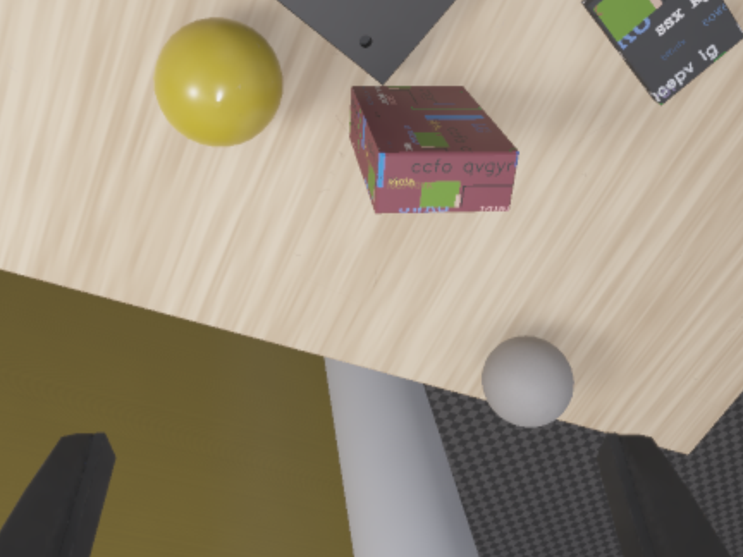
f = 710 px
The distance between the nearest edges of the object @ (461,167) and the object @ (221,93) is 29 mm.
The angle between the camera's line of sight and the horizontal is 56°.
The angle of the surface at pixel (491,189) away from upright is 90°.
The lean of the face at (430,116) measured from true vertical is 0°.
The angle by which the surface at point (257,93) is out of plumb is 53°.
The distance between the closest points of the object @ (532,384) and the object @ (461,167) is 104 mm.
